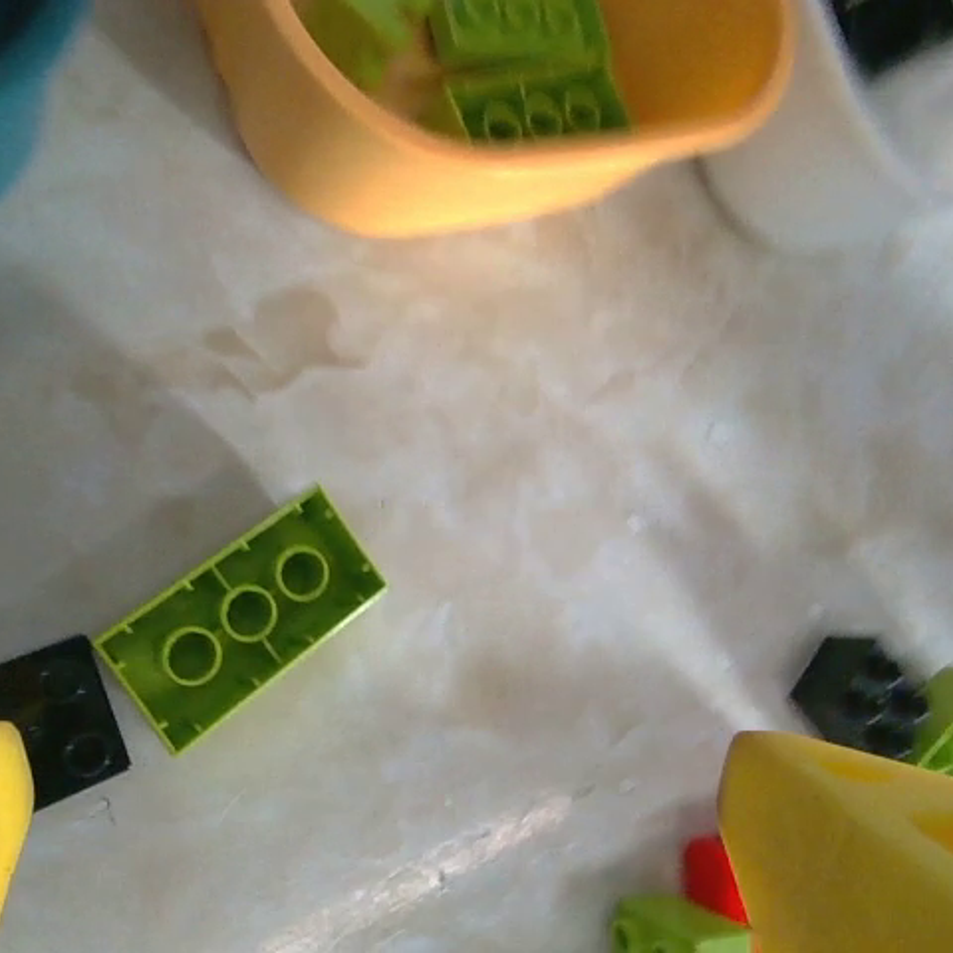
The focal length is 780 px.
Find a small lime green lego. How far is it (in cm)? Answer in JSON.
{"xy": [219, 634], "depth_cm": 18.2}
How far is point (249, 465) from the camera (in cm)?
20.9
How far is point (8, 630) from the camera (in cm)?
18.2
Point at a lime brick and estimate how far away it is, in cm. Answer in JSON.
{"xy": [652, 924], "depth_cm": 21.4}
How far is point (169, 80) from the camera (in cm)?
21.8
